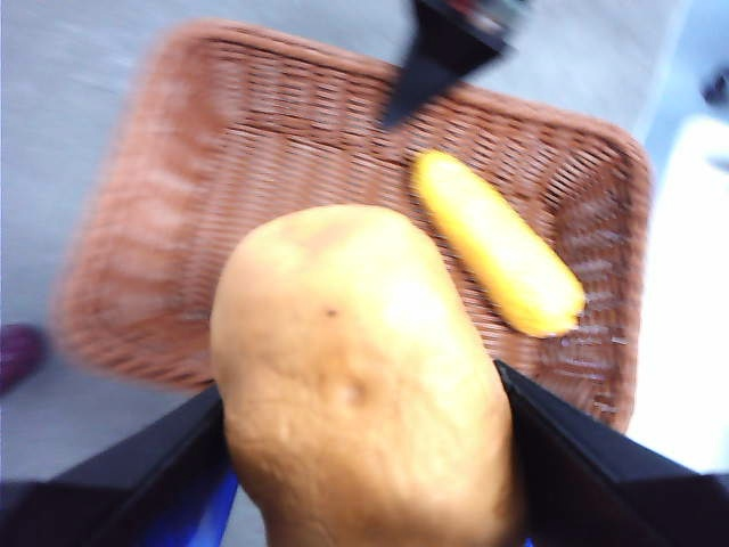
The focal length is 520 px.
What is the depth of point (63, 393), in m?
0.38
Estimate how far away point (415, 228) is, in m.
0.10
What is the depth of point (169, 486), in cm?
8.7
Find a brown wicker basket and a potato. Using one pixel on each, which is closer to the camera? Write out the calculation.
Brown wicker basket: at (252, 128), depth ≈ 36.4 cm
Potato: at (368, 415), depth ≈ 8.3 cm
Depths: 8.3 < 36.4
Closer to the camera: potato
